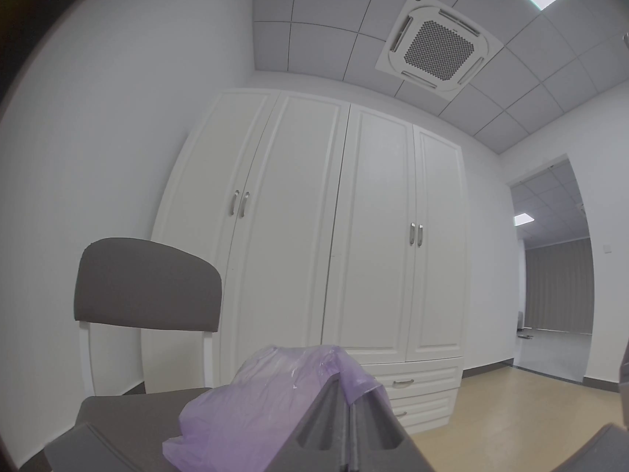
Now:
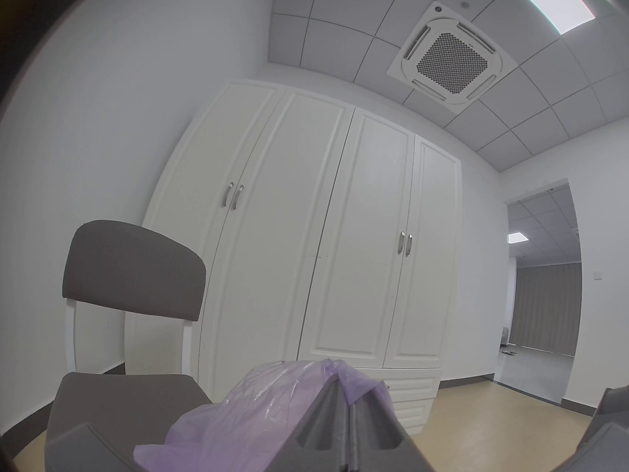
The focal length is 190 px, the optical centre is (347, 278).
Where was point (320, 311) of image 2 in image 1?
[339, 310]
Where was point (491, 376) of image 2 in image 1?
[510, 361]
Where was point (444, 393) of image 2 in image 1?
[468, 382]
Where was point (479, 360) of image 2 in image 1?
[498, 346]
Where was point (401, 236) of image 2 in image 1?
[412, 227]
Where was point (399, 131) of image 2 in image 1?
[397, 123]
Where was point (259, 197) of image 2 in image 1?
[266, 202]
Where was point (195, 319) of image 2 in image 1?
[215, 329]
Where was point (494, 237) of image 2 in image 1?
[500, 220]
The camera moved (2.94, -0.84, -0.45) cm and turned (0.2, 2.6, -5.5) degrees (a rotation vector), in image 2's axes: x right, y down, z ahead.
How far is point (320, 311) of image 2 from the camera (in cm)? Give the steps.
Same point in image 1: (339, 310)
Lens distortion: small
With the camera's turn undone = (339, 310) rotated by (-0.2, -2.6, 5.5) degrees = (327, 309)
Disparity in x = 327 - 320 = 7 px, too small to triangulate
Depth by eye ~ 76.3 cm
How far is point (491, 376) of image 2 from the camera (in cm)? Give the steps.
Same point in image 1: (510, 361)
Lens distortion: too large to triangulate
Depth by eye ~ 188.6 cm
